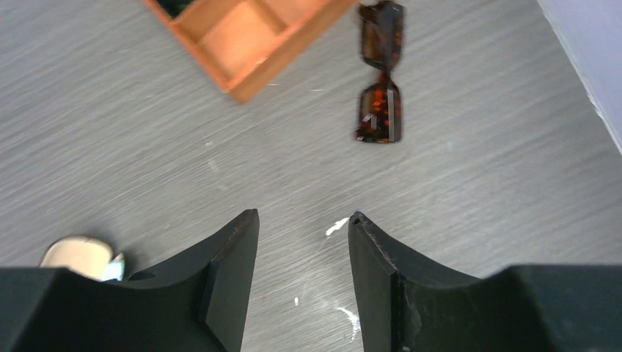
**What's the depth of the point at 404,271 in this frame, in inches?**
That's 3.0 in.

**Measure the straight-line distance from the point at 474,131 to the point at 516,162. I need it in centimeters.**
Just about 5.0 cm.

